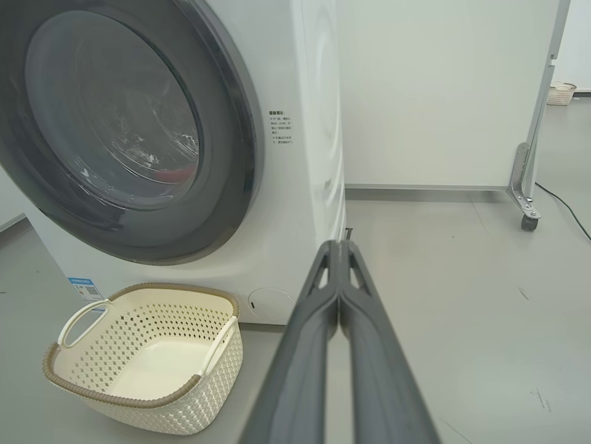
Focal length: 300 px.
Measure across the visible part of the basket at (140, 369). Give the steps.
True size ≈ 24.3 cm
Opposite edges: (127, 423), (162, 283)
Apparent size = √((162 − 127)² + (423 − 283)²) = 144 px
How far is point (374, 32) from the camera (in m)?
0.790
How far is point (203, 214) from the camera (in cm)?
46.4
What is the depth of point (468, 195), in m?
1.098
